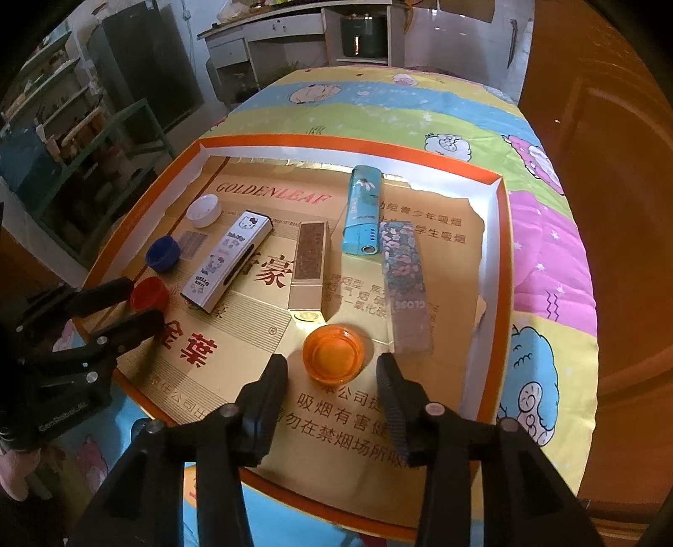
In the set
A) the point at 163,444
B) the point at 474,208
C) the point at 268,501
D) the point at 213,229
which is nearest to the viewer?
the point at 163,444

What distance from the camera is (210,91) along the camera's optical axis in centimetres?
176.5

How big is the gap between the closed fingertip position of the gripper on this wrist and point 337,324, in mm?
24

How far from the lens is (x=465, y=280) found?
0.147 meters

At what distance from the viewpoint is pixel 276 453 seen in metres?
0.106

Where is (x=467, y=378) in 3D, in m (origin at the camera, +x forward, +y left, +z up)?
(0.121, -0.072, -0.045)

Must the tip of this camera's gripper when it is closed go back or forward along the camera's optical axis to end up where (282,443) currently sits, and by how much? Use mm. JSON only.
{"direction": "back", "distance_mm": 20}

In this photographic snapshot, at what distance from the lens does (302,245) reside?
0.148 m

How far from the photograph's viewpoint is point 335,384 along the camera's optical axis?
0.119 m

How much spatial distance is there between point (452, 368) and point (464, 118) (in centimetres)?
32.1

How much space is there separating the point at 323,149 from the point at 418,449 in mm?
217

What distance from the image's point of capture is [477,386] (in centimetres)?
11.1

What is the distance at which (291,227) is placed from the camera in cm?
18.0

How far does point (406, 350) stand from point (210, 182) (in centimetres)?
23.8

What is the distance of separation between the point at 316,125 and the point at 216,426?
0.308 metres

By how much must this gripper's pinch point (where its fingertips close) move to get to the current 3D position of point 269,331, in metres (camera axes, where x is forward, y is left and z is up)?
(0.016, 0.039, 0.015)

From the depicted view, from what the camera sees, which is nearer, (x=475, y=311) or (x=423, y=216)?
(x=475, y=311)

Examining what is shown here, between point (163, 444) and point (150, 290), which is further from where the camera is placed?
point (150, 290)

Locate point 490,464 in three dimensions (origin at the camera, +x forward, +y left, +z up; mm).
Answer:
(57, -49, -54)

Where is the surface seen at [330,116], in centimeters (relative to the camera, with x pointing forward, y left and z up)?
(26.8, 0.5, 22.2)

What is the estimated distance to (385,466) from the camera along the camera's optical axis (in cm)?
10.1

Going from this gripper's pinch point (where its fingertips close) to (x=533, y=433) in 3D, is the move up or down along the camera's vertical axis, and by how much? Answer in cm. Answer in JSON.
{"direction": "down", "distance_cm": 4.7}

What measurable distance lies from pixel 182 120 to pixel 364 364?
2763 mm

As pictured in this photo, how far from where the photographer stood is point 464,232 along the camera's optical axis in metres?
0.162

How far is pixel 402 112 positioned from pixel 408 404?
1.084 ft

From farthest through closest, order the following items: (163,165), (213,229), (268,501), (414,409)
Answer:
(163,165) → (213,229) → (268,501) → (414,409)

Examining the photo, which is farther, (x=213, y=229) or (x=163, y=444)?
(x=213, y=229)
